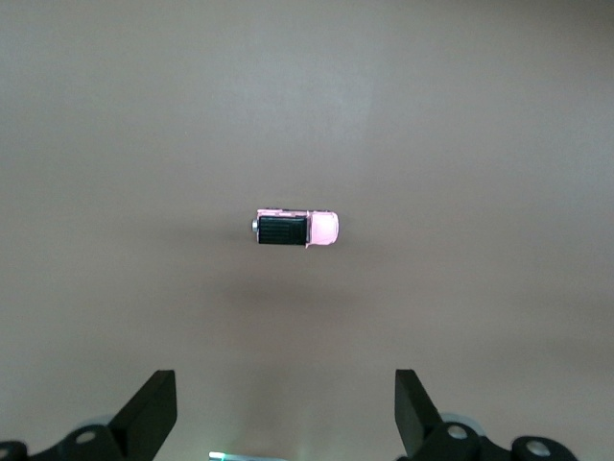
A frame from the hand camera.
the spot at (301, 402) camera depth - 0.667 m
camera range to the spot at (405, 82) - 0.556 m
the spot at (544, 403) camera depth - 0.688 m
distance from camera to the spot at (37, 189) - 0.569 m
viewer distance to the spot at (344, 132) - 0.569 m
camera range to the spot at (201, 349) - 0.637 m
